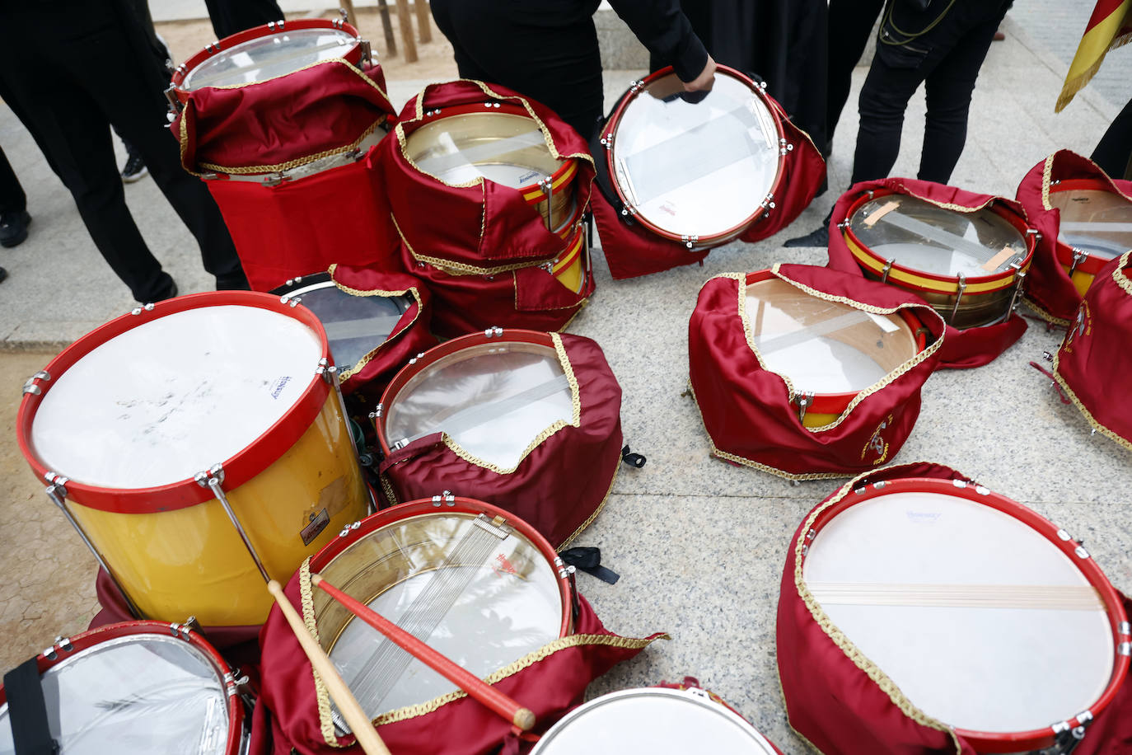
Depth reading at the maroon satin cover at <768, 402> (feet)? Round it. Number only.
5
Is the red and yellow drum shell at <947, 285> at less than 3 ft from the camera?
no
What's the distance between the red drum hoop at <625, 194> and the wooden drumstick at <432, 658> (feet)? Round it. Number only.
4
Compare the snare drum at <197, 451> with the red drum hoop at <625, 194>: which one is closer to the camera?
snare drum
distance from camera to the wooden drumstick at <432, 658> (feet)? Round it. Number only.
4
In terms of distance from the camera, does the drum rim at <233, 463> exceed the surface at <939, 414>?
no
Estimate the true distance between the drum rim at <233, 463> and the red and yellow drum shell at <947, 285>. Measure in feet. Round it. Number only.
4
